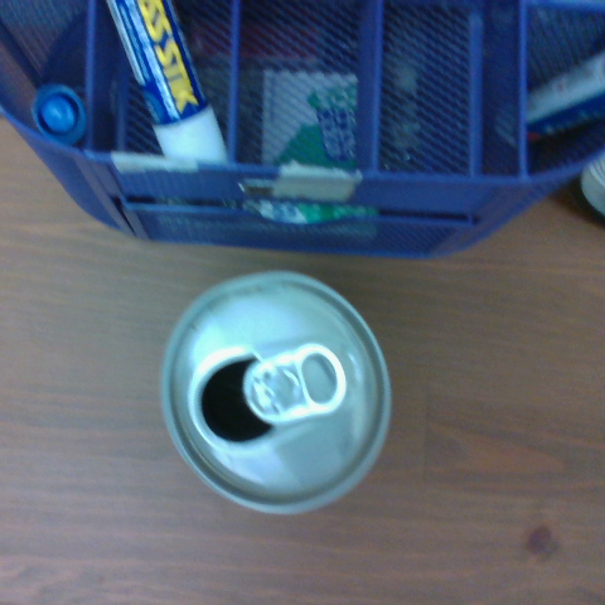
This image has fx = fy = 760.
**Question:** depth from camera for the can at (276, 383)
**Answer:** 7.1 in

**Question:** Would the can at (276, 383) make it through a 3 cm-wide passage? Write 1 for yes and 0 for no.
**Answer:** 0

